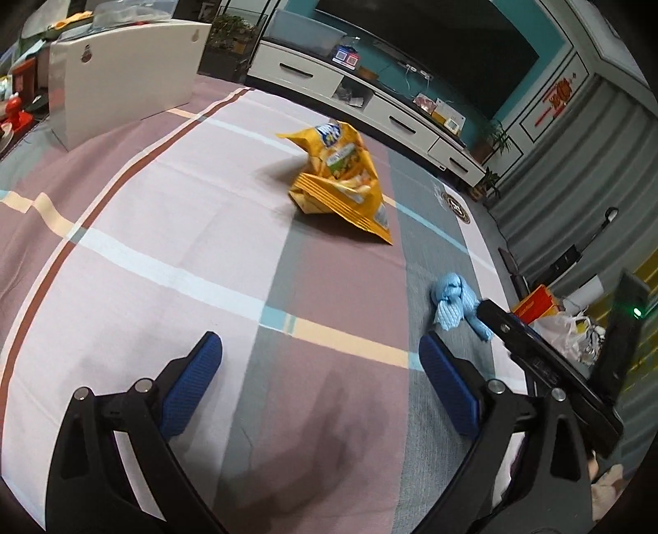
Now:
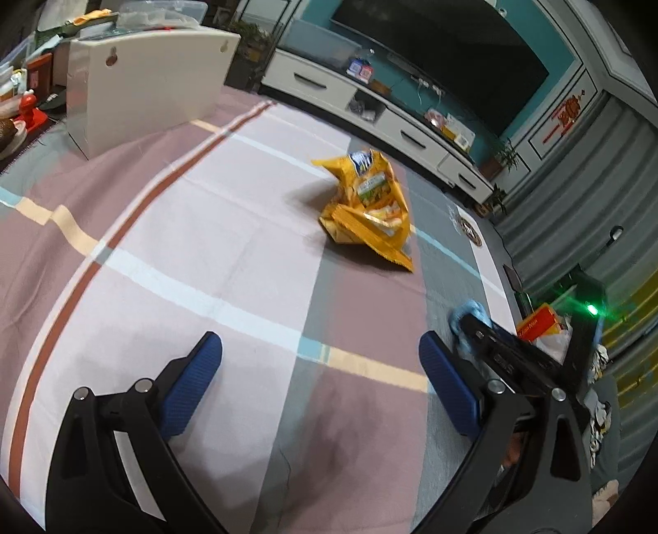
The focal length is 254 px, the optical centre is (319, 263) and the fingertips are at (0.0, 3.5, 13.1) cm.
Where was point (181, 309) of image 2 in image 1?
[145, 280]
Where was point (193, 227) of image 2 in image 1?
[161, 205]
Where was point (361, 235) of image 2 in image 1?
[328, 203]
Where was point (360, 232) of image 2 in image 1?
[328, 200]
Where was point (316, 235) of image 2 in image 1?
[285, 207]
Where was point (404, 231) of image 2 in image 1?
[376, 199]
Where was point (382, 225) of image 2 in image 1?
[349, 192]
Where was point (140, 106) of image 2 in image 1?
[116, 98]
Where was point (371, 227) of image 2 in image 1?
[338, 195]
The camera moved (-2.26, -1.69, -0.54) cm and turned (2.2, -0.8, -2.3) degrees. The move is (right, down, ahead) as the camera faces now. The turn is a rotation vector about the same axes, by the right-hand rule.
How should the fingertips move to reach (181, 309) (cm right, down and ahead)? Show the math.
Same point in image 1: (145, 280)
Lens distortion: too large to triangulate
Estimated depth ≈ 13.8 cm
Right of the camera ≈ -8.5 cm
Down from the camera ≈ 2.8 cm
Offset = (right, down, depth) - fingertips = (-8.5, 2.8, 13.8) - (0.0, 3.5, 13.1) = (-8.5, -0.7, 0.7) cm
Is that point where the fingertips would close? no
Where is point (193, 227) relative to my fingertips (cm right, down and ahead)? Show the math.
Same point in image 1: (161, 205)
Lens distortion: too large to triangulate
Estimated depth ≈ 17.4 cm
Right of the camera ≈ -9.5 cm
Down from the camera ≈ -2.7 cm
Offset = (right, down, depth) - fingertips = (-9.5, -2.7, 17.4) - (0.0, 3.5, 13.1) = (-9.5, -6.2, 4.3) cm
Is that point where the fingertips would close? no
